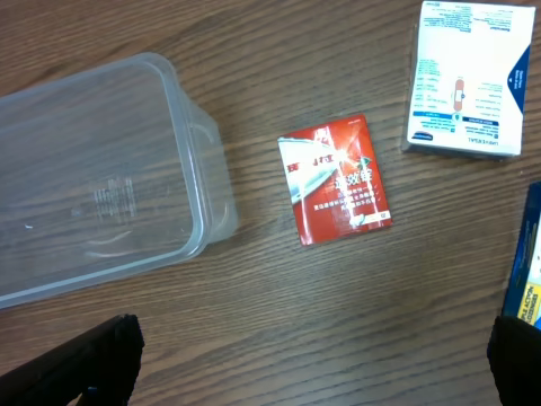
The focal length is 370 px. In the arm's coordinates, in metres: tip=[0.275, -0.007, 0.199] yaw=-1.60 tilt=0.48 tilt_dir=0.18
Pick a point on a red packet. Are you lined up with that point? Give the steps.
Red packet: at (339, 203)
Where the gripper would land: (338, 254)
Gap right in the image: about 0.002 m
Gap up in the image: about 0.041 m
Image right, in the arm's axes = (cos(yaw), sin(yaw)) = (cos(-1.60), sin(-1.60)) = (-0.029, -1.000)
Image up, in the arm's axes = (-sin(yaw), cos(yaw)) = (1.000, -0.029)
Move = gap right * image right + gap up * image up = 0.002 * (-0.029, -1.000) + 0.041 * (1.000, -0.029) = (0.041, -0.003) m
Target = tip + move = (0.275, -0.007) + (0.041, -0.003) = (0.316, -0.010) m
Length of the move = sqrt(0.041^2 + (-0.003)^2) = 0.041 m
Lined up (within 0.02 m)? 0.041 >= 0.02, so no
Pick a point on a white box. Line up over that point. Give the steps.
White box: at (475, 35)
Where the gripper would land: (338, 254)
Gap right in the image: about 0.099 m
Gap up in the image: about 0.163 m
Image right, in the arm's axes = (cos(yaw), sin(yaw)) = (cos(-1.60), sin(-1.60)) = (-0.029, -1.000)
Image up, in the arm's axes = (-sin(yaw), cos(yaw)) = (1.000, -0.029)
Move = gap right * image right + gap up * image up = 0.099 * (-0.029, -1.000) + 0.163 * (1.000, -0.029) = (0.160, -0.104) m
Target = tip + move = (0.275, -0.007) + (0.160, -0.104) = (0.435, -0.111) m
Length of the move = sqrt(0.160^2 + (-0.104)^2) = 0.191 m
Lined up to begin with (within 0.02 m)? 0.191 >= 0.02, so no
